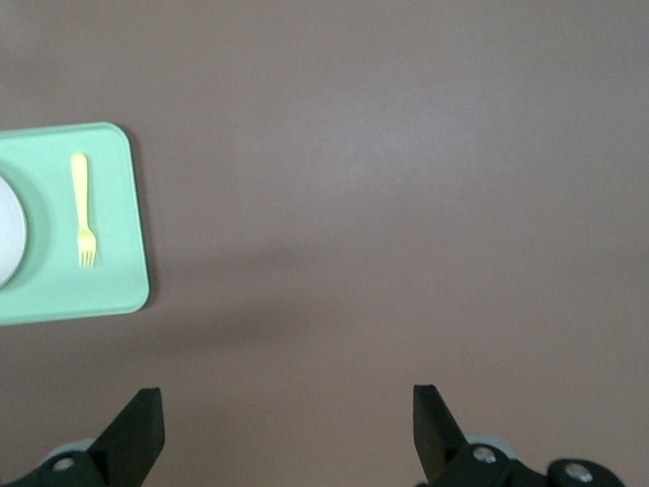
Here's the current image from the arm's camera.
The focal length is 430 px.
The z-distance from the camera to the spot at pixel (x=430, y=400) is 134 mm.
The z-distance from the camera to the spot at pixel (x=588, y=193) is 599 mm.
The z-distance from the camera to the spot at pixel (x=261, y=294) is 608 mm.
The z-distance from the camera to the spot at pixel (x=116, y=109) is 574 mm.
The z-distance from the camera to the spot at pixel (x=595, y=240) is 607 mm.
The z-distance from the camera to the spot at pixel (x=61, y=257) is 593 mm.
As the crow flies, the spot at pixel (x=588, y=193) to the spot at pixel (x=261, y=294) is 482 mm.
